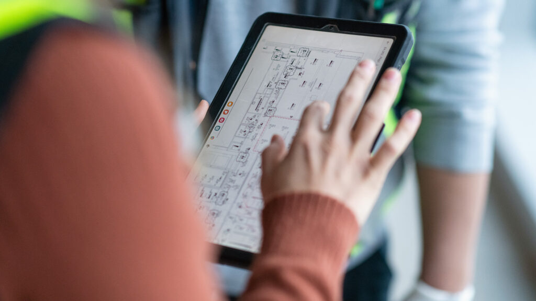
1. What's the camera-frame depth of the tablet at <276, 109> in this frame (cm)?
The tablet at <276, 109> sits about 62.0 centimeters away.
